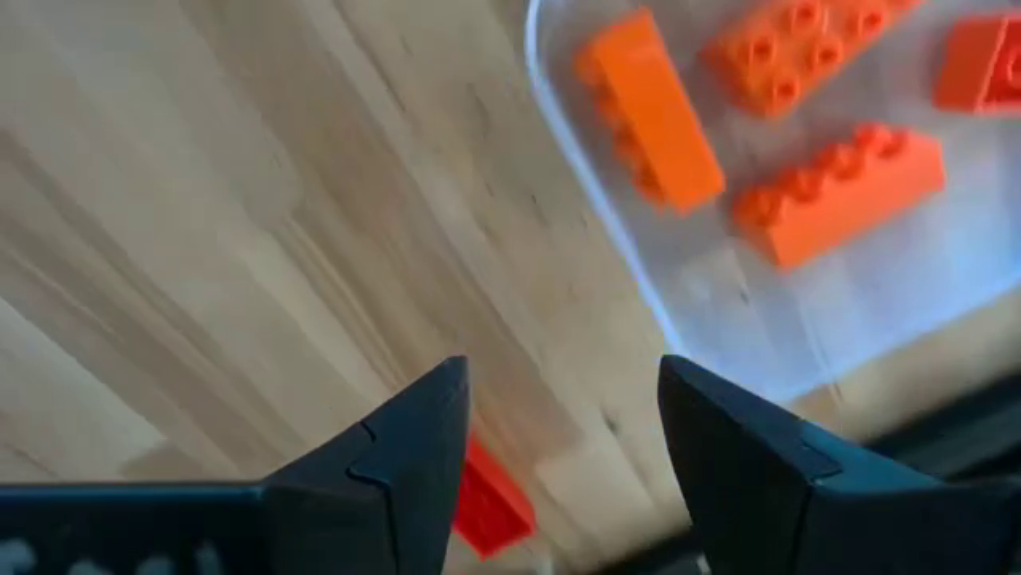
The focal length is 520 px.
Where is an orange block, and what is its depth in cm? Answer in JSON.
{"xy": [626, 66], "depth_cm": 15.8}
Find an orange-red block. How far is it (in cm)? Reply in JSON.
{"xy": [495, 518], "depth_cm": 24.9}
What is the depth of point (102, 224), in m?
0.20
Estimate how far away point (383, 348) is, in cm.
22.9
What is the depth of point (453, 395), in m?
0.09
